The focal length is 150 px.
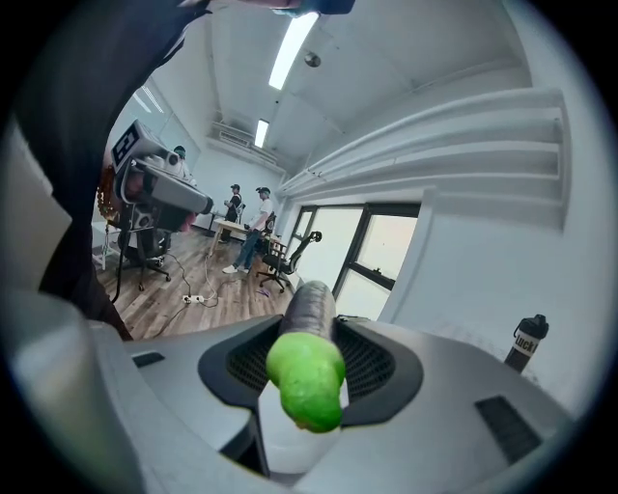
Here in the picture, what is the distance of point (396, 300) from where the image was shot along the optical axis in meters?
1.022

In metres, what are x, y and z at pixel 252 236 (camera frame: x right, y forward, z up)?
(-1.014, 2.474, 0.124)

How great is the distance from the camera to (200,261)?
2198mm

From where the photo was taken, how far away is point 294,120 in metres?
2.543

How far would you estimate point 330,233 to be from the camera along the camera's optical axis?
2.708 meters

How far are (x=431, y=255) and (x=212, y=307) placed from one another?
2102 millimetres

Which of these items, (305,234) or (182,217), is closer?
(182,217)

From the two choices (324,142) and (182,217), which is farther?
(324,142)

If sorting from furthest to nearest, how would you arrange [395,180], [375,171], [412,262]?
[375,171], [395,180], [412,262]

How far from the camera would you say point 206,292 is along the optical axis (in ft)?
5.024

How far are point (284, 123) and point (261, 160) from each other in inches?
67.44

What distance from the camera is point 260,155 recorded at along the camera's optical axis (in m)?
3.981

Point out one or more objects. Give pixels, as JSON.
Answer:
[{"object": "eggplant", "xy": [312, 307]}]

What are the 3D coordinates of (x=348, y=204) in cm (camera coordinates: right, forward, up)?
(64.5, 239.5, 67.9)

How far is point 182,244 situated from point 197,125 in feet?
10.313

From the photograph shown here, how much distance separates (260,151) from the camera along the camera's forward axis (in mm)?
3944

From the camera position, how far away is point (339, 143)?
236.1cm

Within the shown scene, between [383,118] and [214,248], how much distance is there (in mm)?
3861
